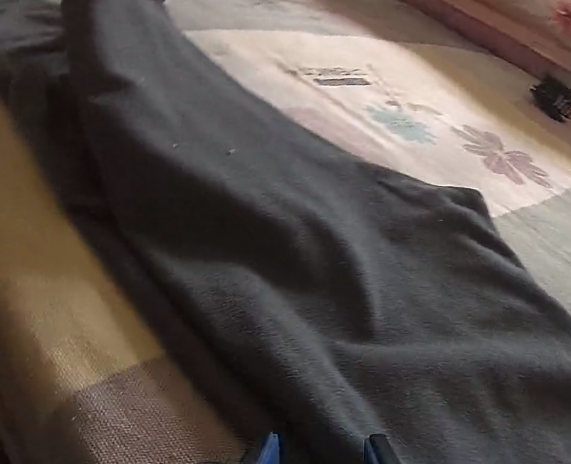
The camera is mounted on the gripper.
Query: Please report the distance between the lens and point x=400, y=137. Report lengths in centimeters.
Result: 44.2
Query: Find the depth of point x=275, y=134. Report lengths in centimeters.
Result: 32.5
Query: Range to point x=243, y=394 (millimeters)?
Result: 194
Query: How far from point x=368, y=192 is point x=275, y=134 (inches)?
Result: 2.7
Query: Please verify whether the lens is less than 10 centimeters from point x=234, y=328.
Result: no
